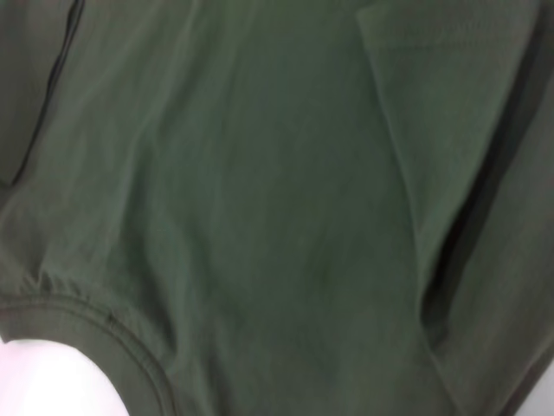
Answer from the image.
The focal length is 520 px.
* **depth of the shirt at (260, 217) (millimeters):** 261
* **dist the collar hem at (96, 329) to the shirt at (260, 217) (millimeters):** 120
* **nearest pick (the spot at pixel (184, 190), the spot at pixel (488, 356)):** spot at pixel (488, 356)
